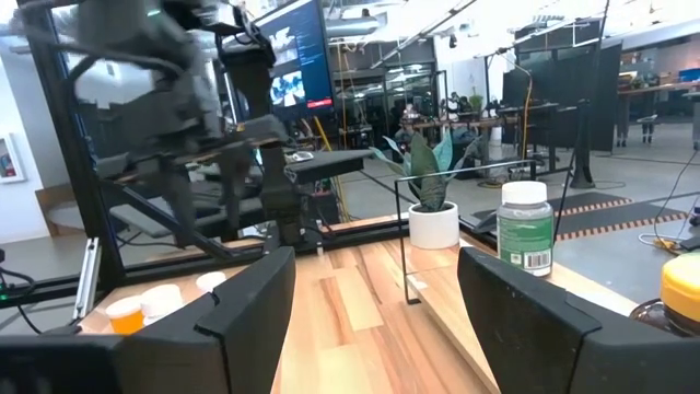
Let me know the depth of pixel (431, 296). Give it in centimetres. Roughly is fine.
43cm
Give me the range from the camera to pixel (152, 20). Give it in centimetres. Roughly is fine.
29cm
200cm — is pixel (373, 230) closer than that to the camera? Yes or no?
yes
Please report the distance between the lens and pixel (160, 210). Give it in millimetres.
693mm
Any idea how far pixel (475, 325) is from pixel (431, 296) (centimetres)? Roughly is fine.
36cm
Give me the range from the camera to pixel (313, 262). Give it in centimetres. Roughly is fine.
70cm
